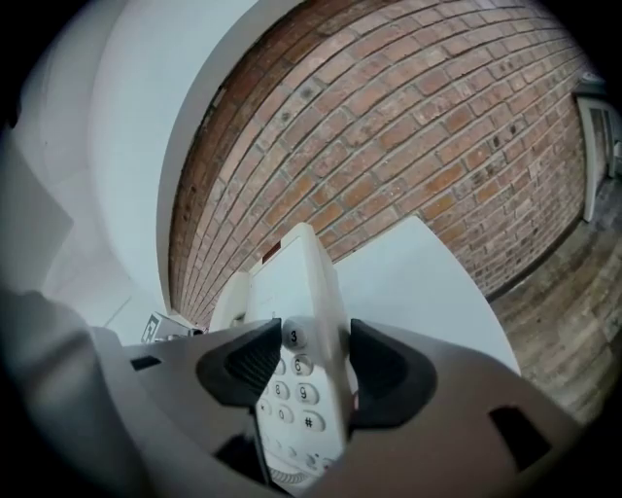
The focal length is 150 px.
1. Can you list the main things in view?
Telephone, gripper, brick wall, white surface, wood-look floor
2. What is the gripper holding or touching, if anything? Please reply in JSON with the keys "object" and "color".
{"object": "telephone", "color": "white"}
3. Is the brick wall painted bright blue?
No, the bricks are reddish-brown.
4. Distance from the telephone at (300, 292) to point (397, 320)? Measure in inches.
approximately 9.1 inches
